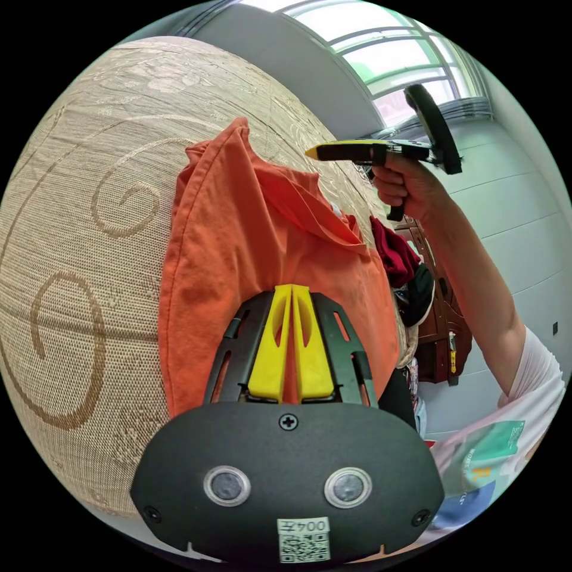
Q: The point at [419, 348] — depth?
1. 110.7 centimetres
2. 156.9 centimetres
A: 1
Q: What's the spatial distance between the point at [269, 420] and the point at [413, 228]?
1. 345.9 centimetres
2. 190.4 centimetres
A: 2
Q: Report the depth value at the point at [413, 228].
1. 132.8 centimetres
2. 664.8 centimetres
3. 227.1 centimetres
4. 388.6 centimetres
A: 1
